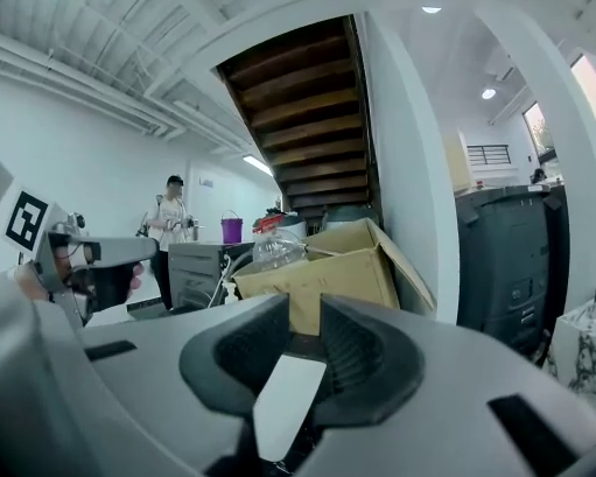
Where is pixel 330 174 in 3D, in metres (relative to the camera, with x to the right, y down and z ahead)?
(0.421, -0.819, 2.133)

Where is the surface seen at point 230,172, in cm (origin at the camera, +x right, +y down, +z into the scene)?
(-138.9, -131.7, 328.4)

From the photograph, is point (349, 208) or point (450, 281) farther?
point (349, 208)

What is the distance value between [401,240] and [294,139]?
1.506m

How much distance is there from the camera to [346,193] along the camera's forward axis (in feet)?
7.988

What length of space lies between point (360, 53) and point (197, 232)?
3257 mm

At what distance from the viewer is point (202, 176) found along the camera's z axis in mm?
2698

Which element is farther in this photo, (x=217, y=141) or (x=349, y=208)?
(x=217, y=141)

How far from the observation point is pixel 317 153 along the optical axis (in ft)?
6.222

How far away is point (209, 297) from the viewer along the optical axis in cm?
91.5

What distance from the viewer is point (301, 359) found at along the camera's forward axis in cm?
46.2

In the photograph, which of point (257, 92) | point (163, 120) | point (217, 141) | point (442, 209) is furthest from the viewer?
point (217, 141)

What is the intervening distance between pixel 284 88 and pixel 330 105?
0.484 meters

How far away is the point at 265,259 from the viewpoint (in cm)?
80.2

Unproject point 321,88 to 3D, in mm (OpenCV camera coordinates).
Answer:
(217, -1418, 1299)

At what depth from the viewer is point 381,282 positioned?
46.1cm

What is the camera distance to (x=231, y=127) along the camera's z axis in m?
2.223

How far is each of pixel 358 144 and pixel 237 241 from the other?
1622 millimetres

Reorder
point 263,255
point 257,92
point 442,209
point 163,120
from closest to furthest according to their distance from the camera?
point 442,209 → point 263,255 → point 257,92 → point 163,120

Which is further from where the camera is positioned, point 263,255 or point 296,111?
point 296,111

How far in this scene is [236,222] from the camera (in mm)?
1275

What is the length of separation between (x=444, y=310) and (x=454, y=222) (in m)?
0.364

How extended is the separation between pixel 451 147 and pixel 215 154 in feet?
12.029
